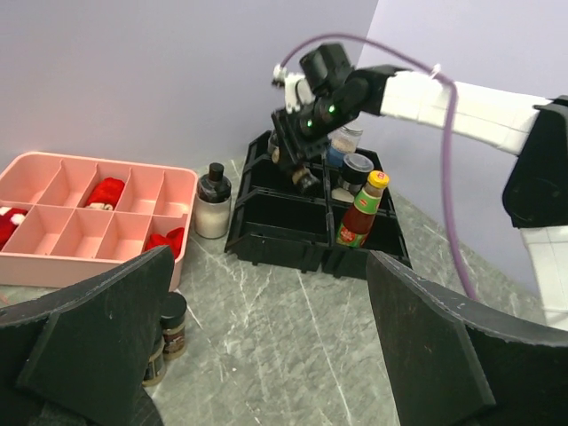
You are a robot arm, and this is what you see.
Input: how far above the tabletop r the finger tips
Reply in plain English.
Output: The tool tip's height over the tabletop is 370 mm.
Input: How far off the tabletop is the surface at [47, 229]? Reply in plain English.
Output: Measured up from the tabletop, the surface at [47, 229] is at 16 mm.
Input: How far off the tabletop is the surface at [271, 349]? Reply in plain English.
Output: Measured up from the tabletop, the surface at [271, 349] is at 0 mm.
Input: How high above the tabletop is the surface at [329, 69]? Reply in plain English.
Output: Measured up from the tabletop, the surface at [329, 69] is at 317 mm.
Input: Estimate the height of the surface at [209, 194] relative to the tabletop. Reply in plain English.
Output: The surface at [209, 194] is 103 mm above the tabletop.
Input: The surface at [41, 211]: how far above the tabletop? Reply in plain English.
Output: Measured up from the tabletop, the surface at [41, 211] is at 54 mm.
